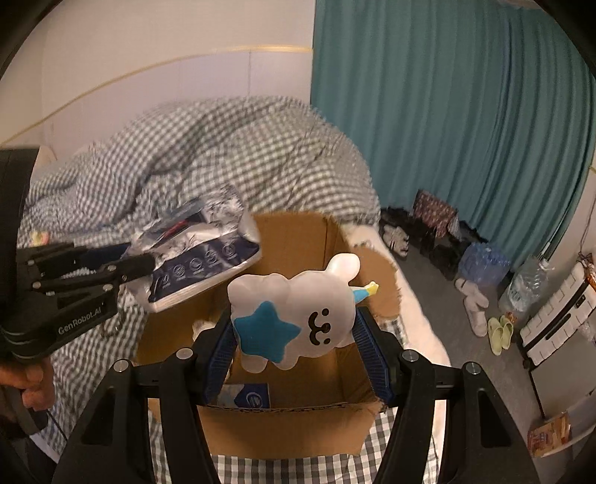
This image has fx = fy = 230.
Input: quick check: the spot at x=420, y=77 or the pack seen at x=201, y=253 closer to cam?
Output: The pack seen at x=201, y=253
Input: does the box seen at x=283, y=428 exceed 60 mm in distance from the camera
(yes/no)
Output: Yes
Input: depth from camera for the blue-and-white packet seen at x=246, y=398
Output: Roughly 248 mm
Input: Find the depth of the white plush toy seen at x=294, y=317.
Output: Roughly 96 mm
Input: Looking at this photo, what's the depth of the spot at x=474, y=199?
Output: Roughly 1606 mm
